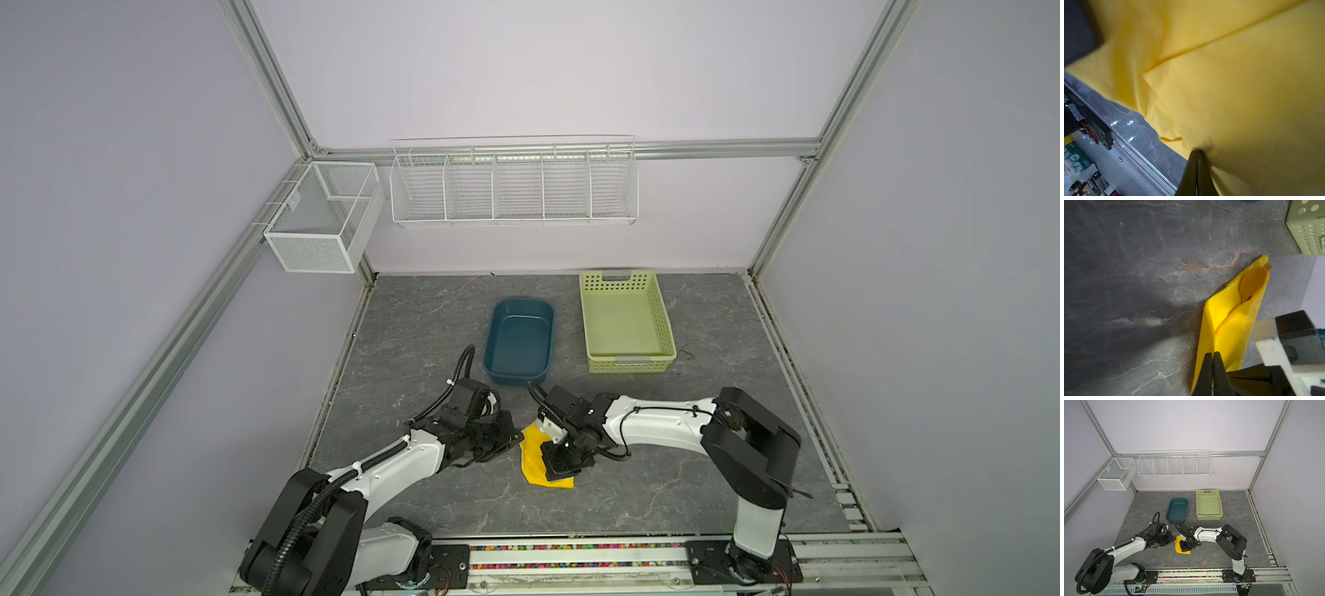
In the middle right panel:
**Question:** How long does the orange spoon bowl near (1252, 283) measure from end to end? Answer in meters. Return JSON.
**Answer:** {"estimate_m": 0.046}

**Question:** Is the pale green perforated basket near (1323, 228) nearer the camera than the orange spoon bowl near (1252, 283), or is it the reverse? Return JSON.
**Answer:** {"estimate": "orange spoon bowl"}

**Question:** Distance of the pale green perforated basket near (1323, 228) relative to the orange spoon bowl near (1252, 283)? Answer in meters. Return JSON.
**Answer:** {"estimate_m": 0.159}

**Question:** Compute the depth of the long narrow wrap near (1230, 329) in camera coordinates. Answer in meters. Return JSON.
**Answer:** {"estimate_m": 0.148}

